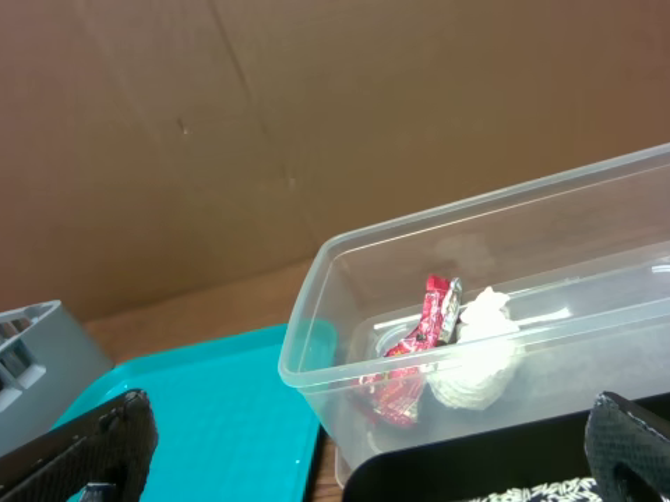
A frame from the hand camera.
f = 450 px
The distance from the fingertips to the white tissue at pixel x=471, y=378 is 16.1 centimeters.
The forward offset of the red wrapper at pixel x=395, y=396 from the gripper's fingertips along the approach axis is 12.1 centimeters.
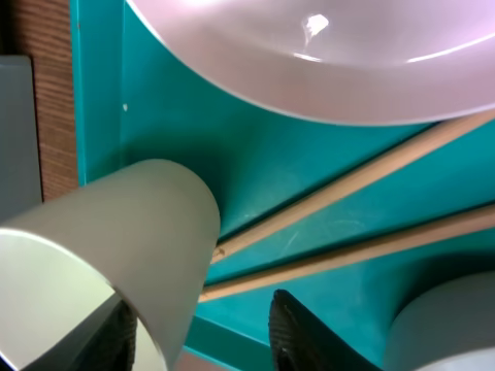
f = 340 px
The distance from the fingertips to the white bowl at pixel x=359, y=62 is 9.6 centimeters.
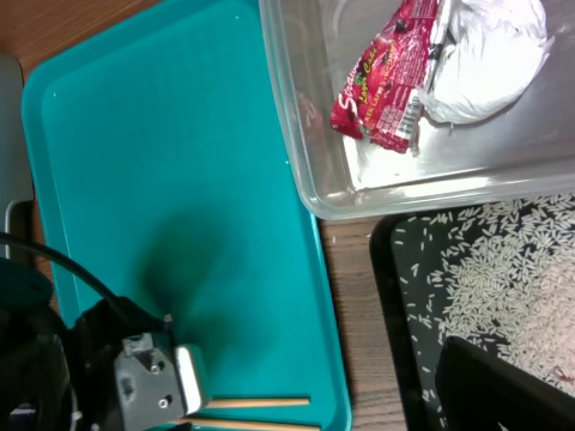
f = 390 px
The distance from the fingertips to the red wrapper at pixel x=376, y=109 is 22.5 centimeters.
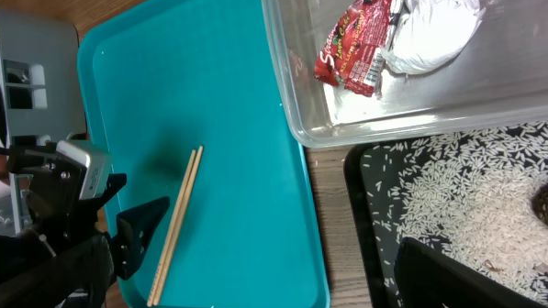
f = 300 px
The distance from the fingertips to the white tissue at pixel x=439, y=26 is 22.7 centimeters.
